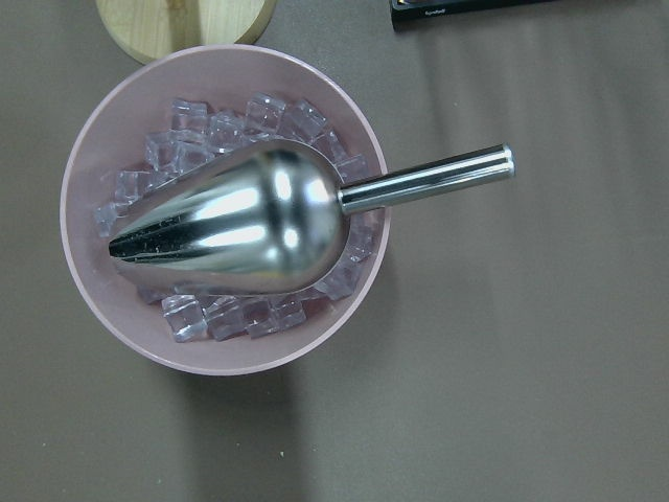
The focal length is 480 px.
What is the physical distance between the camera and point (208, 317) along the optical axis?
32.3 cm

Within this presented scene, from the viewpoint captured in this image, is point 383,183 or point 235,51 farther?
point 235,51

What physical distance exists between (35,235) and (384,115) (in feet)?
0.982

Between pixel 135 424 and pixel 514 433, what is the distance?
0.963 ft

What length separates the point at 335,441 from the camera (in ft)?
1.221

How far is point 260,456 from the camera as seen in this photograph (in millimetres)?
374

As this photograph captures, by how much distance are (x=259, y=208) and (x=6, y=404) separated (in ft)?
0.945

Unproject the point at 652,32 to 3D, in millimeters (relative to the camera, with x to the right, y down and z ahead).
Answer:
(251, -171, 380)

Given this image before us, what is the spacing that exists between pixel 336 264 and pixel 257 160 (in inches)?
3.04

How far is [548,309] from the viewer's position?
371 millimetres

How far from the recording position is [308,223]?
27.1cm

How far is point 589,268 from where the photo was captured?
37.1cm

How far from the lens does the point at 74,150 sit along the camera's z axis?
11.60 inches

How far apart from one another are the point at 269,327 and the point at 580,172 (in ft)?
0.873

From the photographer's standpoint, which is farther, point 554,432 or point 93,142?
point 554,432

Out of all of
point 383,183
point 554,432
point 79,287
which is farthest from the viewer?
point 554,432

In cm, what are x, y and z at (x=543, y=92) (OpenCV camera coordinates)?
(16.3, -12.4, 38.1)

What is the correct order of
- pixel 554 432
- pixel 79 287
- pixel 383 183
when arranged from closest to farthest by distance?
pixel 383 183
pixel 79 287
pixel 554 432

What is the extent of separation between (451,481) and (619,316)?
7.07 inches

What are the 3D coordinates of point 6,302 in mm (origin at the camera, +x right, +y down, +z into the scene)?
(-267, 43, 391)

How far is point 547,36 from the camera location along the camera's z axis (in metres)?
0.384

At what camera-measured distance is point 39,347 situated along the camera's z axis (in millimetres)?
387

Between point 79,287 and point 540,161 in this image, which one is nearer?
point 79,287
